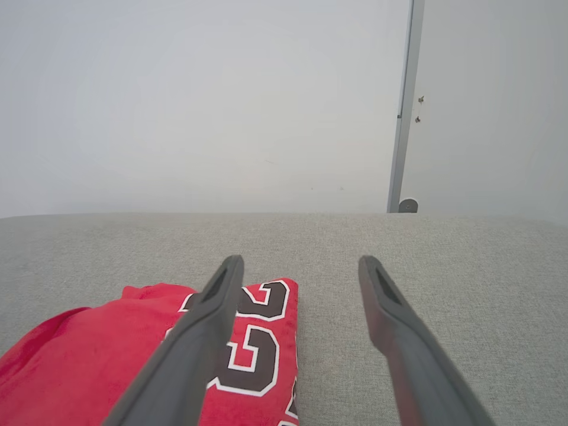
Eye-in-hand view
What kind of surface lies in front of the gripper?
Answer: It is a flat, grey surface with a fine, speckled texture.
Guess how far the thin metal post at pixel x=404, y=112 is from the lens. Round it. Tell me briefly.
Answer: I'd say 0.56 m.
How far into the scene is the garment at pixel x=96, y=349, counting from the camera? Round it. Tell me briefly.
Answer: Roughly 0.21 m.
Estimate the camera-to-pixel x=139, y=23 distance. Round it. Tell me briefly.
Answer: 0.54 m.
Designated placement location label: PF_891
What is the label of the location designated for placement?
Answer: The designated placement location is labelled PF_891.
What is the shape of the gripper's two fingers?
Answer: Long and tapered, with rounded tips.
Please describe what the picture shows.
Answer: Two grey gripper fingers extend over a grey surface on which a red fabric item with black-and-white lettering lies, with a pale wall or panel behind.
